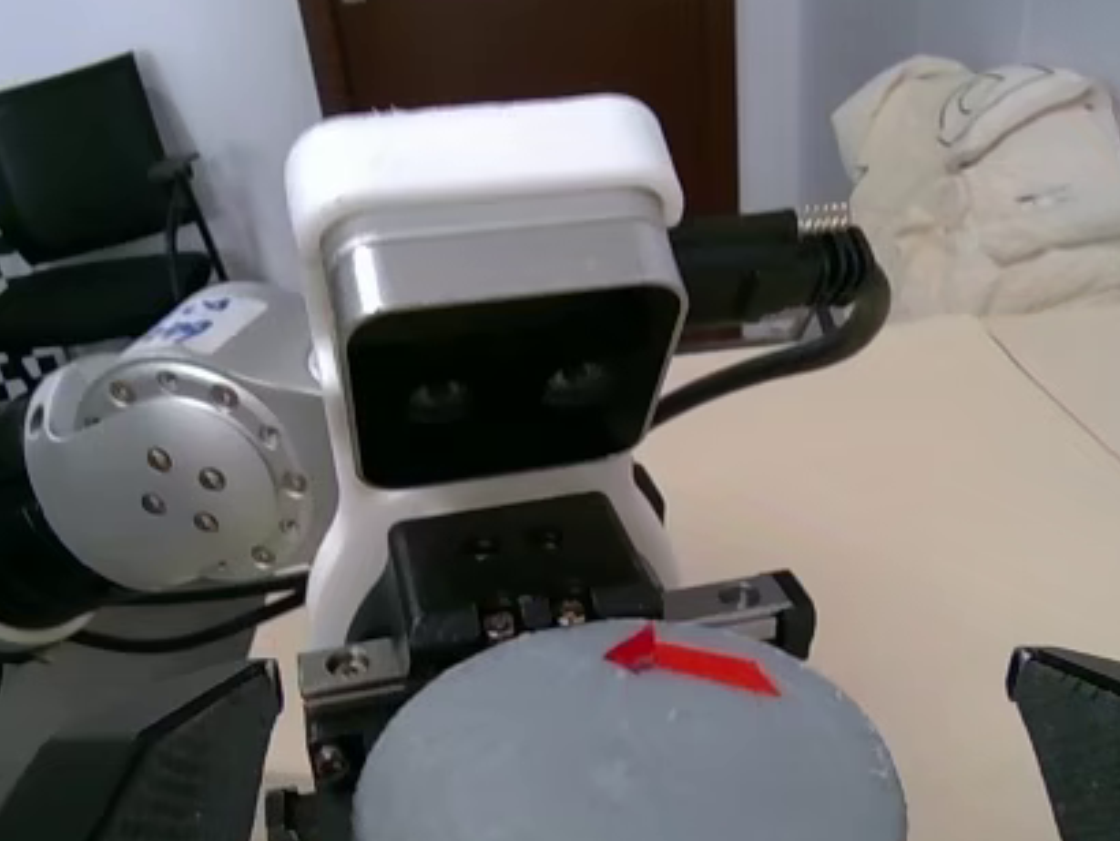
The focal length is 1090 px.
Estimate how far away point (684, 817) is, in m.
0.086
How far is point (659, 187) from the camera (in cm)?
12.7
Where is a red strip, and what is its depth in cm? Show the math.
Position in the image: (643, 653)
Edge pixels: (617, 645), (763, 669)
Apparent size = sqrt((763 - 617)**2 + (669 - 645)**2) = 148 px
Actual size ~ 1.4 cm
Depth = focal length * actual size / apparent size = 1090 * 1.4 / 148 = 10.3 cm
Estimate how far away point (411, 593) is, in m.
0.154
